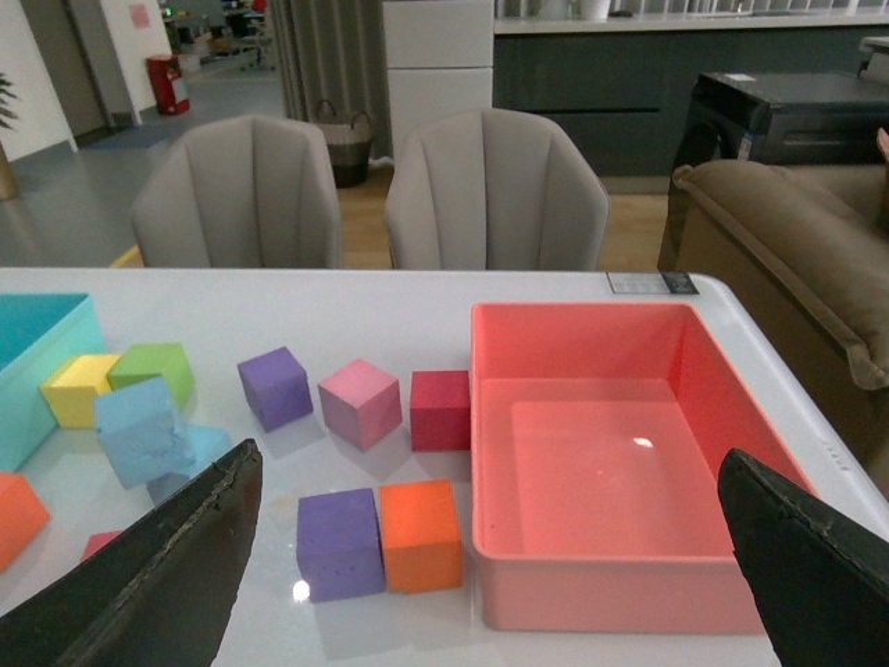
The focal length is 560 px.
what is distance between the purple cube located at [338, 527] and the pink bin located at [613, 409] About 0.346 meters.
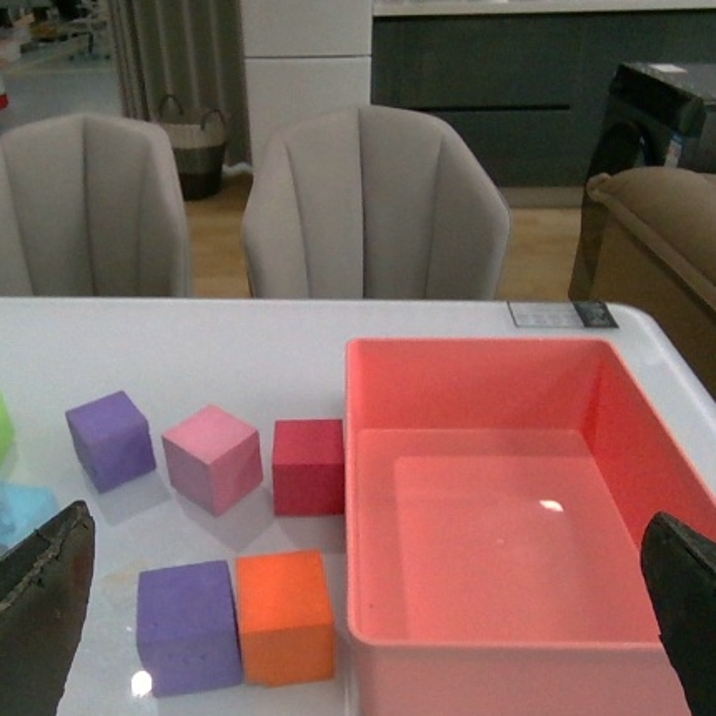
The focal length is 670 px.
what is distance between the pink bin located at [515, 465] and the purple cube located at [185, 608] About 0.347 meters.
